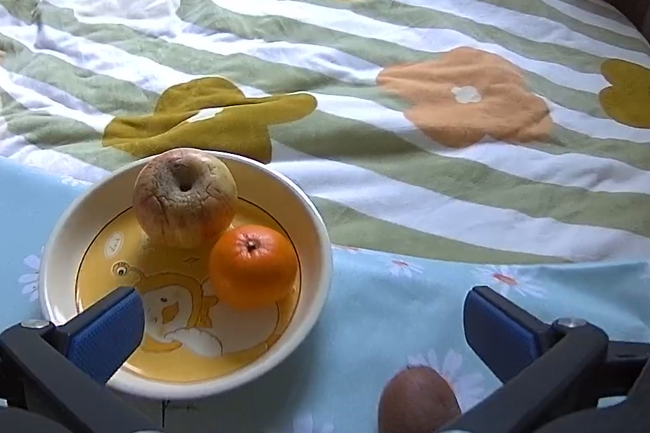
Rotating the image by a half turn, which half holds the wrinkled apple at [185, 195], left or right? right
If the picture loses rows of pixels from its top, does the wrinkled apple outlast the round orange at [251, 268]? no
